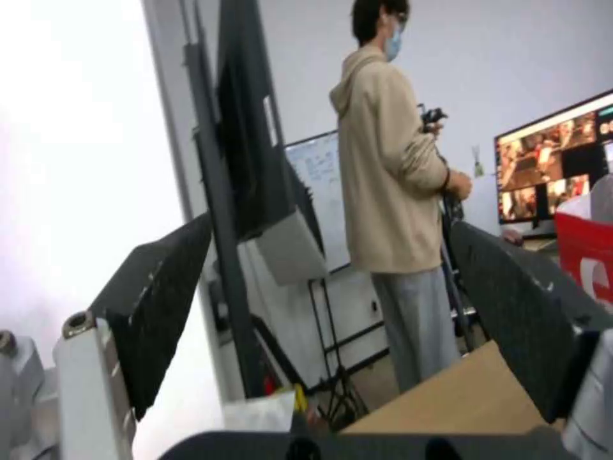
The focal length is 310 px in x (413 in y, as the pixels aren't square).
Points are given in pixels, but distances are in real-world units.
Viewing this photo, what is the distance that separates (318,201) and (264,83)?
2.139 metres

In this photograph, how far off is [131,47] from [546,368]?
2.518 feet

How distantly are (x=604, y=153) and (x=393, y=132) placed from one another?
0.915 metres

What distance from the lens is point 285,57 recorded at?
3.029m

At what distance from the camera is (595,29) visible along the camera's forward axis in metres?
3.764

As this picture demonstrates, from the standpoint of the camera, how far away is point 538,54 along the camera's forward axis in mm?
3607

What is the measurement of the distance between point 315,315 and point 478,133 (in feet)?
8.045

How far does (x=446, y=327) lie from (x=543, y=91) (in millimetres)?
3632

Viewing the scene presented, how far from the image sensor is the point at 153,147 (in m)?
0.640

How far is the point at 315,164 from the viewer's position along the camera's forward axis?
2.805 meters

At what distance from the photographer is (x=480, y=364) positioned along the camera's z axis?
79.3cm

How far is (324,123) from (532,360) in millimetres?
3114

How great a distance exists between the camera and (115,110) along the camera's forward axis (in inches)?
24.50

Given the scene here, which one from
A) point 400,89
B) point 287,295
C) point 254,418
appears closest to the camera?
point 254,418

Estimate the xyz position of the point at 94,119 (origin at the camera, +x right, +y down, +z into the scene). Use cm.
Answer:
(-42.0, -16.7, 61.0)

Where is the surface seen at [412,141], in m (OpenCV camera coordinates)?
(0.387, -0.242, 1.113)

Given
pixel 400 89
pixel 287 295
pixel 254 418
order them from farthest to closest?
pixel 287 295
pixel 400 89
pixel 254 418

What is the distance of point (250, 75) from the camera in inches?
26.78

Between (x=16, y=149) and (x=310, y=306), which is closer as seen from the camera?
(x=16, y=149)

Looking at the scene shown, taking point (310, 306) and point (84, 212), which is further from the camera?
point (310, 306)

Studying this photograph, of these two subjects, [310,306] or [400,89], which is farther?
[310,306]

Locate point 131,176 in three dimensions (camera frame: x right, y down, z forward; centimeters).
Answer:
(-35.2, -8.3, 62.4)

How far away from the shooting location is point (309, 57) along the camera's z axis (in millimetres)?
3088
